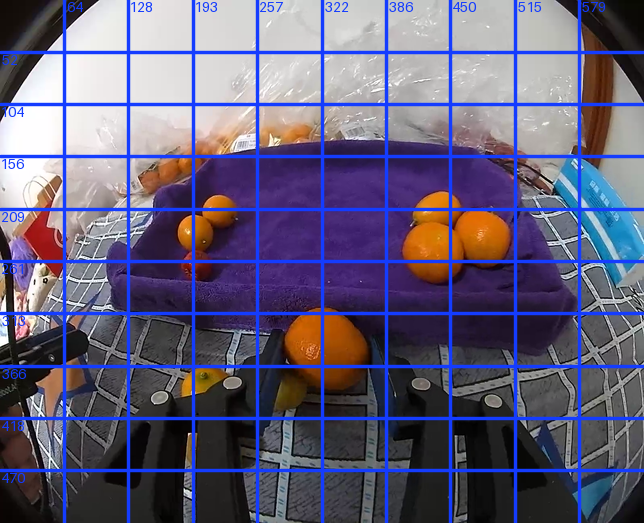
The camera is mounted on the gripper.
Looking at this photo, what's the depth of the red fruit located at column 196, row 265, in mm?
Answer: 167 millimetres
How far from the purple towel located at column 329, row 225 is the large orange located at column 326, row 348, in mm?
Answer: 126 millimetres
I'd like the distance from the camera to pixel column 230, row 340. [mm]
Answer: 147 millimetres
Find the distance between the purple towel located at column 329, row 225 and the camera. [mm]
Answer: 203 millimetres
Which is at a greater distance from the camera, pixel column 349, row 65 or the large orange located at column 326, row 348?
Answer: pixel column 349, row 65
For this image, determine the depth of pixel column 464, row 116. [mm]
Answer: 207 millimetres
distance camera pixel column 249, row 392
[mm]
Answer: 73 millimetres
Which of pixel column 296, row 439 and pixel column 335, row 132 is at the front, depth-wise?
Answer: pixel column 296, row 439
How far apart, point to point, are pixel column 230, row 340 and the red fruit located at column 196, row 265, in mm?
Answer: 63 millimetres
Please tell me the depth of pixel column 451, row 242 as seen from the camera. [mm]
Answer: 139 millimetres
